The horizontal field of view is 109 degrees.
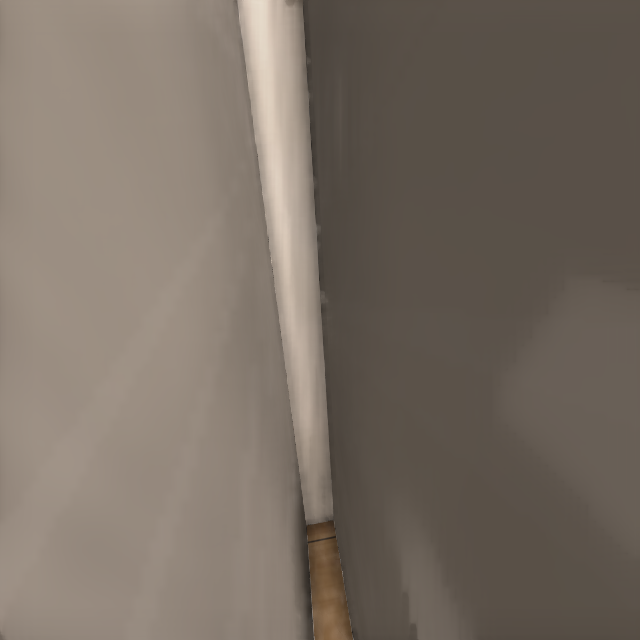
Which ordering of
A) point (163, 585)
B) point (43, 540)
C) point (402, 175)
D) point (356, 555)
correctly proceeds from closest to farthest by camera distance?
point (43, 540) → point (163, 585) → point (402, 175) → point (356, 555)

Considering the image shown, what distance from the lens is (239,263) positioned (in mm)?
176

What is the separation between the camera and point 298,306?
524 mm

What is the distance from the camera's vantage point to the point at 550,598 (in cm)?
6.3

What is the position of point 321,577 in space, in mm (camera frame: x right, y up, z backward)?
(4, -773, -687)

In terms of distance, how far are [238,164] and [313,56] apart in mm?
249

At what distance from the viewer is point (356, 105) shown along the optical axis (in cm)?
17.2

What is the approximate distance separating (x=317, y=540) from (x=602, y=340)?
103.4cm

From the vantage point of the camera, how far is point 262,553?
15.3cm

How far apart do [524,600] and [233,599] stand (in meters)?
0.108

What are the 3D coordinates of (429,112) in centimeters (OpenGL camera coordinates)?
(4.4, 8.3, -9.2)

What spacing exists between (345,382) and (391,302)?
0.210 metres

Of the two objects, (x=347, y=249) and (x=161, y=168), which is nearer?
(x=161, y=168)

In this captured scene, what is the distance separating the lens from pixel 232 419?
0.120m

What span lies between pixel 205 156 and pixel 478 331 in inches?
5.98

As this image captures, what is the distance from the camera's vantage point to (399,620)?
197 millimetres

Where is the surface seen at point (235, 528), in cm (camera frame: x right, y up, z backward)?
(-4.0, -9.8, -10.8)

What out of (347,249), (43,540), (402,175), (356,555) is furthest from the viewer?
(356,555)

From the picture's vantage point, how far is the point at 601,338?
47 mm

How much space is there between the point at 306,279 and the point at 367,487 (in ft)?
1.248

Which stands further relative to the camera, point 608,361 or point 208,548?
point 208,548

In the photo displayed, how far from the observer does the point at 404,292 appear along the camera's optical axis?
0.420ft

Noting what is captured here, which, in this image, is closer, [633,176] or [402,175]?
[633,176]
